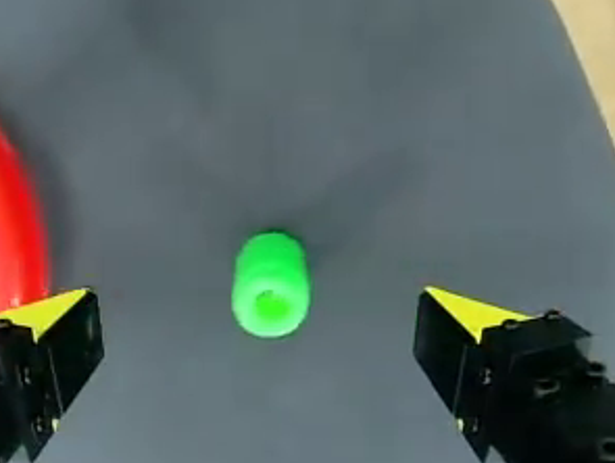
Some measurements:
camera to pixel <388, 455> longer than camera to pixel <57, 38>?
yes
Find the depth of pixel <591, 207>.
19.7 cm
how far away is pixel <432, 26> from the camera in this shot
17.6 cm
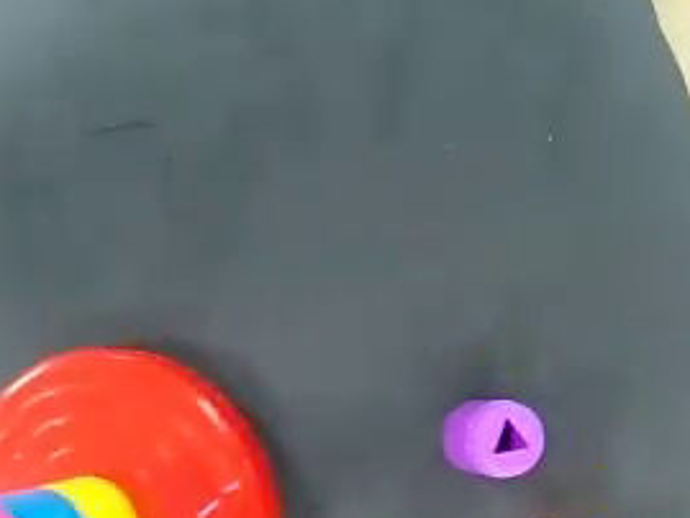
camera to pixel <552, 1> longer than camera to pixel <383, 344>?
yes
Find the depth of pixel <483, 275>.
26.7 cm
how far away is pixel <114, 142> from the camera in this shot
29.4 cm
